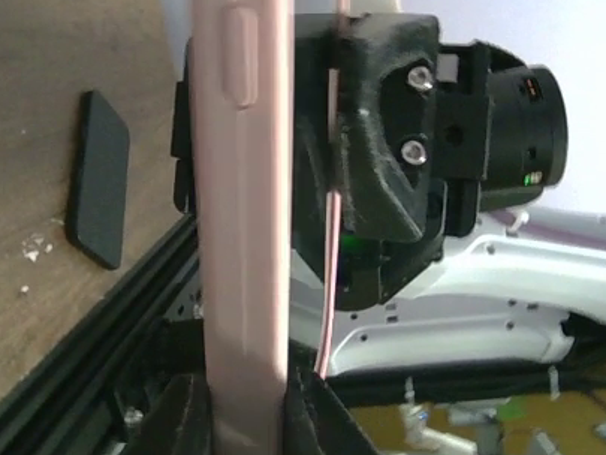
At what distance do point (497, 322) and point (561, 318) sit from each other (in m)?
0.044

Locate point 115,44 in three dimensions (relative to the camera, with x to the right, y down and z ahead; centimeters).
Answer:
(-18.4, -18.0, 55.1)

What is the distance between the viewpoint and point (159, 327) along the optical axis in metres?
0.532

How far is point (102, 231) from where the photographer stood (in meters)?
0.463

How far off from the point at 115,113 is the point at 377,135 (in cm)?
43.6

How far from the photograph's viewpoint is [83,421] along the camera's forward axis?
0.409m

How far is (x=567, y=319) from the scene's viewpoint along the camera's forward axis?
453 millimetres

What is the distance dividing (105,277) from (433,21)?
1.228 ft

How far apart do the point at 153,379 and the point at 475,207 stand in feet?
1.260

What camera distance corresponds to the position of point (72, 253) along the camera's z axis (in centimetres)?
42.6

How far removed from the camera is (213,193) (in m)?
0.074

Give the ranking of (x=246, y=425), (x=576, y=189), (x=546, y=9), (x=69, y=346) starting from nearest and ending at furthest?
(x=246, y=425)
(x=69, y=346)
(x=546, y=9)
(x=576, y=189)

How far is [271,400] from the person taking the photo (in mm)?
85

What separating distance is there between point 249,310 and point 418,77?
0.377ft

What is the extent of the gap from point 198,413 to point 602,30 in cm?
76.1

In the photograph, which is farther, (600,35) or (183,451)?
(600,35)

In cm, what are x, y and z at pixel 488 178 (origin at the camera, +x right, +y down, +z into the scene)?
(8.2, -2.2, 26.9)

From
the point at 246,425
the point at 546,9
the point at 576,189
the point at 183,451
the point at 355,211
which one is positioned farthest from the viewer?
the point at 576,189

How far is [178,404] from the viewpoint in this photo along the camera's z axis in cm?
7.8

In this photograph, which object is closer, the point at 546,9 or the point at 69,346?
the point at 69,346

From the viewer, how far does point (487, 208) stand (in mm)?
309

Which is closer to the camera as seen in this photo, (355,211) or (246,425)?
(246,425)

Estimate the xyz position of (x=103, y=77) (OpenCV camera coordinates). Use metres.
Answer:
(-0.183, -0.138, 0.516)
